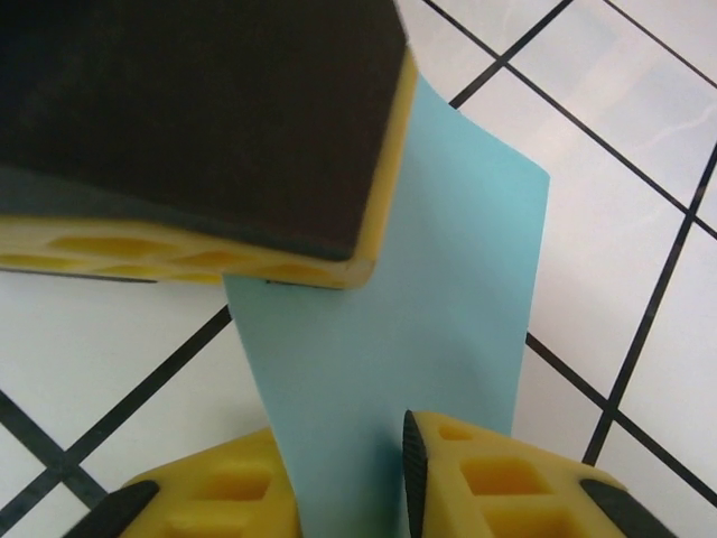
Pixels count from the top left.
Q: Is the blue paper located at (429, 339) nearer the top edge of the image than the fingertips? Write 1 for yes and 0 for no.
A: 1
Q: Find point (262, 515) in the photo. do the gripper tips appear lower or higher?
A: higher
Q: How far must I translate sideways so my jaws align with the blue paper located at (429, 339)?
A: right: 0.017 m
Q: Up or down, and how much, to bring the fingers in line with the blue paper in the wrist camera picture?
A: up: 0.005 m
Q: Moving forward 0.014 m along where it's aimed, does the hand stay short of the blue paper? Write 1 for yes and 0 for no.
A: 1
